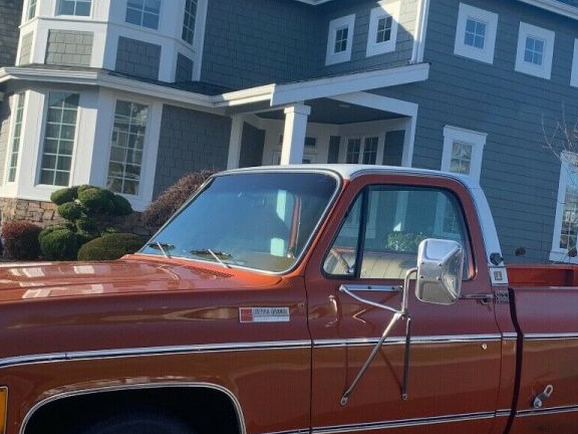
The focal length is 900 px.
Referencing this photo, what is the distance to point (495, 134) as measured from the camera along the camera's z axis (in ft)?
60.4

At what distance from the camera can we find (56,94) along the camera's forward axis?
17054 mm

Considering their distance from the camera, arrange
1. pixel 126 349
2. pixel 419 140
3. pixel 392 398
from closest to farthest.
1. pixel 126 349
2. pixel 392 398
3. pixel 419 140

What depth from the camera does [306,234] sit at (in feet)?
14.1

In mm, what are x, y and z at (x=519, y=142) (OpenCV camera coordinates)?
(4861, -1579, 18777)

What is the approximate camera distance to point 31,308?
3.51 m

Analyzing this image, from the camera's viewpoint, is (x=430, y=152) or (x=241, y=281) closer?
(x=241, y=281)

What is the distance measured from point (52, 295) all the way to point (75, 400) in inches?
17.0

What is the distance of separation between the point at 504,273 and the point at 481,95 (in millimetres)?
13932

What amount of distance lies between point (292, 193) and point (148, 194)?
1301cm

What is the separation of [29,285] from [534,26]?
16.7m

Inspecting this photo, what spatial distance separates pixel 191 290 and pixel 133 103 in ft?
45.3

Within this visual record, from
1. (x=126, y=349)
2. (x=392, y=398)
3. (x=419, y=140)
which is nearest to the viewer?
(x=126, y=349)

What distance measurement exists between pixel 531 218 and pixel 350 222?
51.1ft

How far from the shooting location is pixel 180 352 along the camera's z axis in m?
3.73

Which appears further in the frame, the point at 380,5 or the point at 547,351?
the point at 380,5

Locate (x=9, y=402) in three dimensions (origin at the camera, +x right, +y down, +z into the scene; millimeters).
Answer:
(-1031, 685, 3406)

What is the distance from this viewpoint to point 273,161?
1882cm

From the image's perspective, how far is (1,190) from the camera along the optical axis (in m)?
17.8

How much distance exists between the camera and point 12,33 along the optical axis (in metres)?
19.6

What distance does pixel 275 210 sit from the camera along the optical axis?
4590 mm

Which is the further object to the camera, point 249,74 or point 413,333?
point 249,74

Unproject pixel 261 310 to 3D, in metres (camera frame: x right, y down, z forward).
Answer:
(-0.12, 0.41, 3.96)
